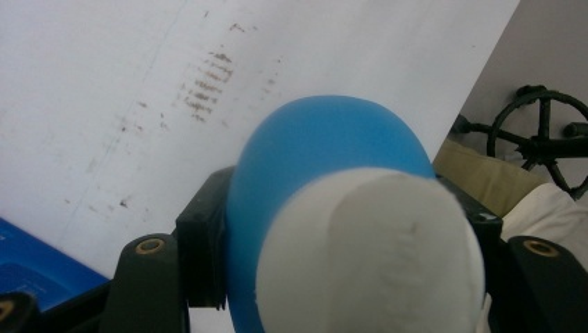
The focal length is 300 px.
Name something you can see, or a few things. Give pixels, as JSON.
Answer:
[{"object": "matt white cap", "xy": [372, 253]}]

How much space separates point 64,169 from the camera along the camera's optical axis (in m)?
0.306

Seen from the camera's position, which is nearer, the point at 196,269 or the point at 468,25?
the point at 196,269

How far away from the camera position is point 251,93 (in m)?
0.306

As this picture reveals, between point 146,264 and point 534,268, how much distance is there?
3.23 inches

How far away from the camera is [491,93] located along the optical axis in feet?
3.058

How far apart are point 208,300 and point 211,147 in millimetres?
243

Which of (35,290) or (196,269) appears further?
(35,290)

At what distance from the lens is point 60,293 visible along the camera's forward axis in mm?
255

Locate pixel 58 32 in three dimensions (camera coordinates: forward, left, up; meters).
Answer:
(0.305, 0.241, 0.137)

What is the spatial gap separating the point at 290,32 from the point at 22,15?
10.73 inches

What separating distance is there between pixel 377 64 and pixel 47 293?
1.191 feet

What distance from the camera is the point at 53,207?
30.7 cm

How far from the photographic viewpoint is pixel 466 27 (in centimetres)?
30.7

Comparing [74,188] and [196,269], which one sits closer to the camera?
[196,269]

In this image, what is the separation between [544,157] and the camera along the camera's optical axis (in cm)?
83.0

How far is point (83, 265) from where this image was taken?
11.97 inches

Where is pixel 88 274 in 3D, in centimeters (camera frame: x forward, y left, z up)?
(29.6, 20.5, -10.6)
